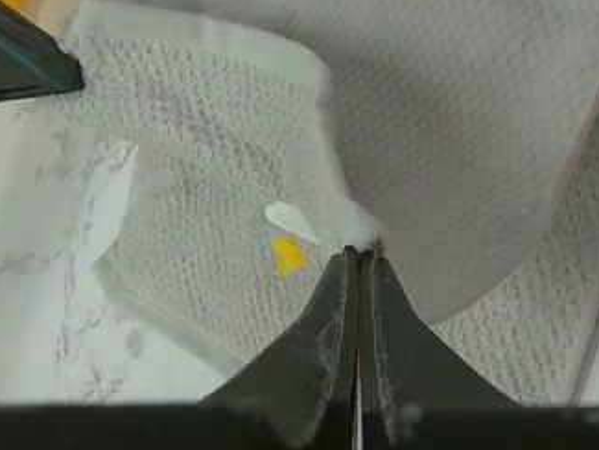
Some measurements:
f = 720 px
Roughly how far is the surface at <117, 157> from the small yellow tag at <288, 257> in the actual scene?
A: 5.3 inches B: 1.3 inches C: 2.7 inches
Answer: A
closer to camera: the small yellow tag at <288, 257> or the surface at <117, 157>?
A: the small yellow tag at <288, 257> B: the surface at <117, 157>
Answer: A
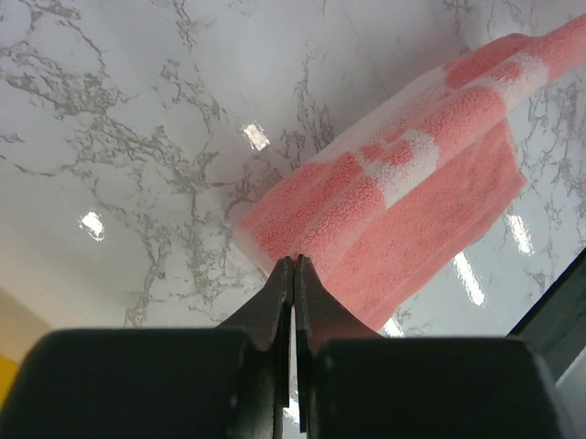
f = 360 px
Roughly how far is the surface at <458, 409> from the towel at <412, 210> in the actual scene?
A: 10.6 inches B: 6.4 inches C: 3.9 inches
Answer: A
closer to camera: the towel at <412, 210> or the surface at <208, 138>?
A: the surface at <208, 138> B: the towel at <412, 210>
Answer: A
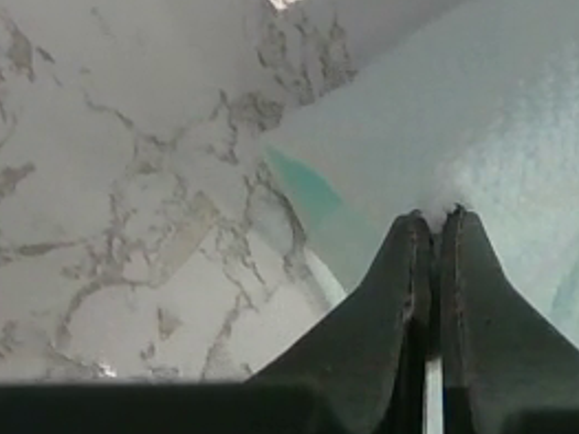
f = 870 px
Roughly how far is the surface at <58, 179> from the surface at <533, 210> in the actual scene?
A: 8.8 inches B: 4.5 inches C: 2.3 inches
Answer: B
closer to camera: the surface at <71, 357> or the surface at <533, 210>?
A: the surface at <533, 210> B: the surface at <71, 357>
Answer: A
